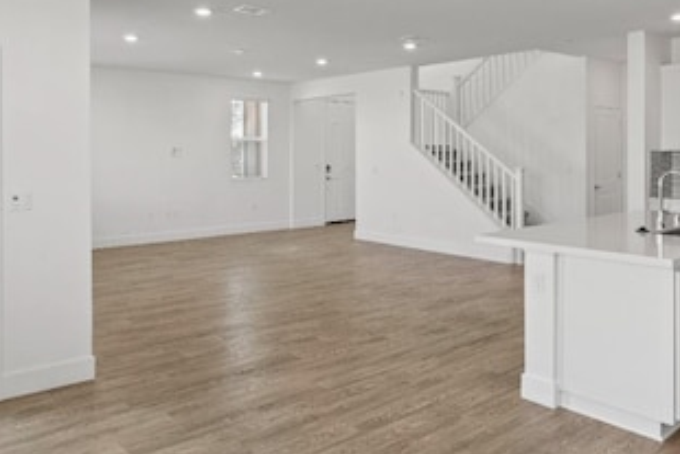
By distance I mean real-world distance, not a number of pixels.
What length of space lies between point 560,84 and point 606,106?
0.74 meters

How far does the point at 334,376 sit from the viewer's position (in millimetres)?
4245

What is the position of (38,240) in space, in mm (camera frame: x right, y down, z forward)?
(-1822, 62, 3915)

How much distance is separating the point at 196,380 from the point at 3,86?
2130mm

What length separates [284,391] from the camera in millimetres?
4004

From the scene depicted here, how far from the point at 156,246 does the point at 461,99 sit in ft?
17.5

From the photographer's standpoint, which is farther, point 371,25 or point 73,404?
point 371,25

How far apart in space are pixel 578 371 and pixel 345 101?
9226mm

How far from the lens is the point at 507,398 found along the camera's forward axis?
12.6ft

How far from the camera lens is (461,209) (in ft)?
28.8

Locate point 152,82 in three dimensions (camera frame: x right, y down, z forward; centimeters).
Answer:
(-296, -232, 993)

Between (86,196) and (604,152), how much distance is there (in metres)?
7.47

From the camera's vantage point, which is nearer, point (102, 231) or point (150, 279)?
point (150, 279)

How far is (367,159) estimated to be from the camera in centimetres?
1018

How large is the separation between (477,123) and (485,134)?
0.24 metres

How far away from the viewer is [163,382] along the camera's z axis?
4156mm

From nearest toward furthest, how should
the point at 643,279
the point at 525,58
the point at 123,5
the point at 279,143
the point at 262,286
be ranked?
the point at 643,279
the point at 123,5
the point at 262,286
the point at 525,58
the point at 279,143

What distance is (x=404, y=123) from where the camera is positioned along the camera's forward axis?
9.50 m

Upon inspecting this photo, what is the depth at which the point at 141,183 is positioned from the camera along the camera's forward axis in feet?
32.7

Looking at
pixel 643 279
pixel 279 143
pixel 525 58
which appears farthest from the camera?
pixel 279 143

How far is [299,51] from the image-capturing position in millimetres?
7916

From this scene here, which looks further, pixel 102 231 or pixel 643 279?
pixel 102 231

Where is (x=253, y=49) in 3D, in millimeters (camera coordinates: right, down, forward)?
(-1081, -2236, 7769)
